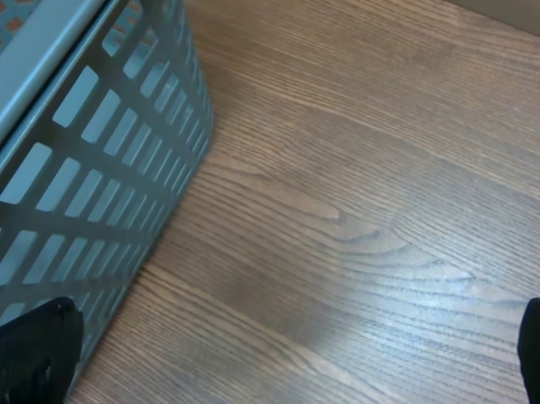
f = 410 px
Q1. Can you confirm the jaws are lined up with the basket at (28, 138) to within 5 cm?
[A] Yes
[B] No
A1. B

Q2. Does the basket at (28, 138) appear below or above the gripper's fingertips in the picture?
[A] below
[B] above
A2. B

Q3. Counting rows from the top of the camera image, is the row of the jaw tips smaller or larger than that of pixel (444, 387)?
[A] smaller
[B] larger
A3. A

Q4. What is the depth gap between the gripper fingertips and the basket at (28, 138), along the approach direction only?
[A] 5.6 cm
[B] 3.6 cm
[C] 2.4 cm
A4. A

